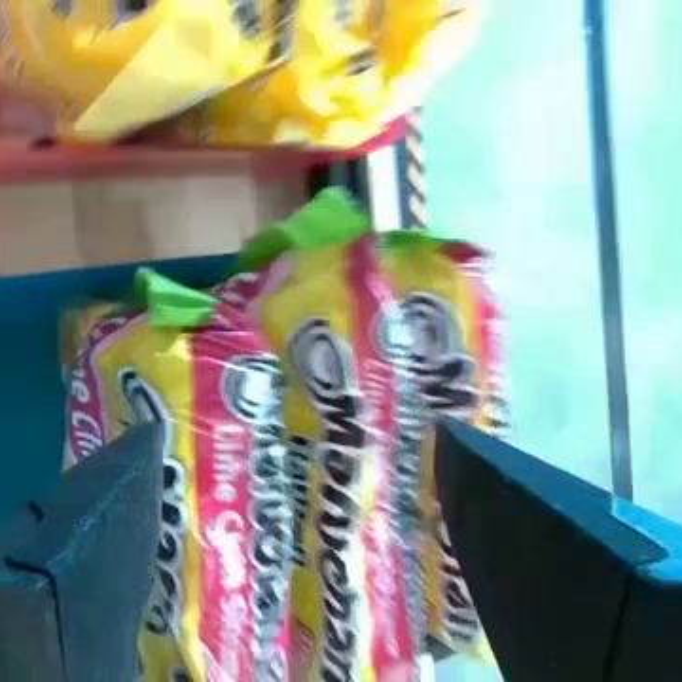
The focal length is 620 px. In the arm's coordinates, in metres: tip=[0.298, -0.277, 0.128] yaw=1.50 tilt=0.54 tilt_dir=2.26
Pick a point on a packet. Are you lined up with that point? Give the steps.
Packet: pixel (177, 370)
Where the gripper would land: (247, 427)
Gap right in the image ≈ -0.016 m
Gap up in the image ≈ 0.013 m
Image right, in the arm's axes = (cos(yaw), sin(yaw)) = (cos(1.50), sin(1.50)) = (0.071, 0.997)
Image up, in the arm's axes = (-sin(yaw), cos(yaw)) = (-0.997, 0.071)
Move = gap right × image right + gap up × image up = -0.016 × (0.071, 0.997) + 0.013 × (-0.997, 0.071) = (-0.014, -0.015) m
New position = tip + move = (0.298, -0.277) + (-0.014, -0.015) = (0.284, -0.292) m
Distance to move = √((-0.014)² + (-0.015)²) = 0.021 m
Lined up (within 0.02 m)? 0.021 ≥ 0.02, so no
